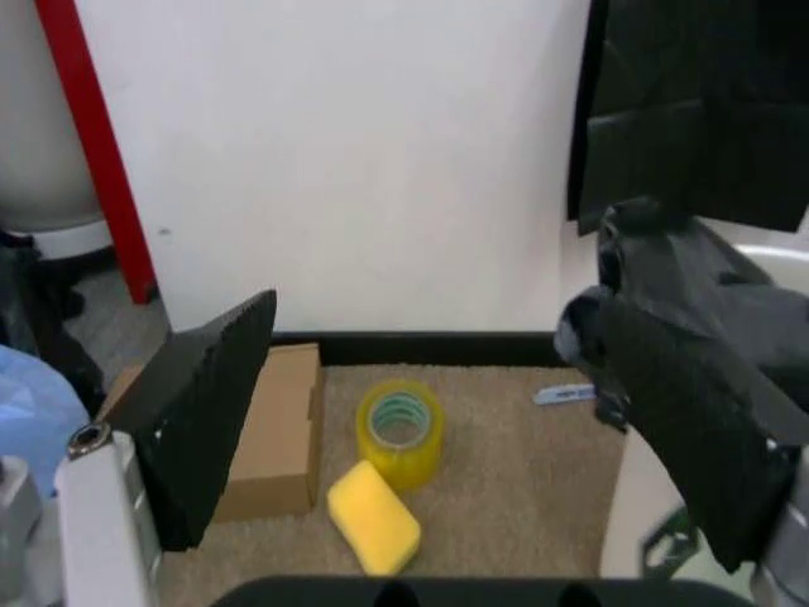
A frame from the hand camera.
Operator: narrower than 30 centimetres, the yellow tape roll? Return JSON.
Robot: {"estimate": true}
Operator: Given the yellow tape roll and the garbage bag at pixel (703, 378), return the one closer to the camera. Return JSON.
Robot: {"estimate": "garbage bag"}
